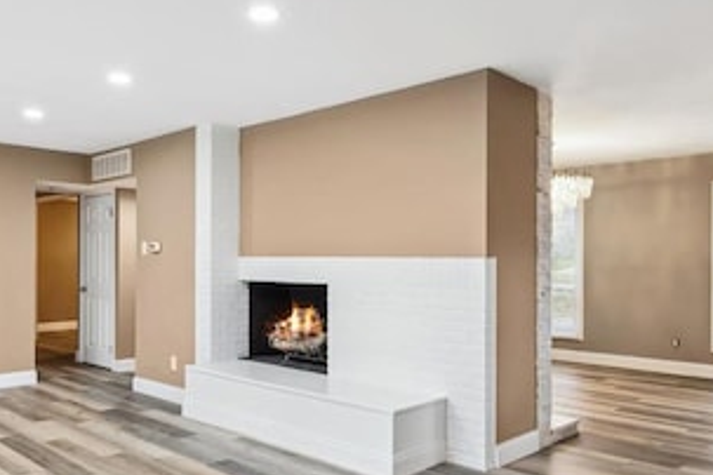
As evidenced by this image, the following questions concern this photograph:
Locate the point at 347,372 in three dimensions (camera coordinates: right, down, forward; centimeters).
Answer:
(-8, 99, 475)

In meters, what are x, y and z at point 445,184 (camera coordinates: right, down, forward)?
(0.57, -0.33, 4.26)

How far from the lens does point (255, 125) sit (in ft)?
18.5

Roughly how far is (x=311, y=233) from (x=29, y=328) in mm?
3578

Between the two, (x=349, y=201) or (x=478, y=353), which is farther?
(x=349, y=201)

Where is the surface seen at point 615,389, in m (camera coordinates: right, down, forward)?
(2.55, 1.52, 6.56)

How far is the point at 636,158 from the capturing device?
7726 mm

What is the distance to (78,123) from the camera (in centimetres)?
565

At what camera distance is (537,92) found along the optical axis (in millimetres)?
4624

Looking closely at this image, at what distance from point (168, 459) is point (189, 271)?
208 centimetres

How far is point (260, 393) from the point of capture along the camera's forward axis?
4.66 m

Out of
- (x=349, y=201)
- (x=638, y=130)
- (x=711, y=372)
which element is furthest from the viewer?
(x=711, y=372)

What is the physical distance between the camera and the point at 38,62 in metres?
3.92

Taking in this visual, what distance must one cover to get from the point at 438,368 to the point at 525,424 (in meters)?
0.73

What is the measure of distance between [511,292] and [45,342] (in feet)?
26.2

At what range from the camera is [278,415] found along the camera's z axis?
14.8 feet

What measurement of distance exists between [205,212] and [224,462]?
7.49 ft

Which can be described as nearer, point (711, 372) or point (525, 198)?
point (525, 198)

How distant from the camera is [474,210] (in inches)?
162

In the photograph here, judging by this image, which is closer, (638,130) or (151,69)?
(151,69)

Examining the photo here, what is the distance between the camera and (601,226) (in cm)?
808

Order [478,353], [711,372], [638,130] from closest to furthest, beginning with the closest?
[478,353]
[638,130]
[711,372]

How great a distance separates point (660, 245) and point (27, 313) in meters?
6.97
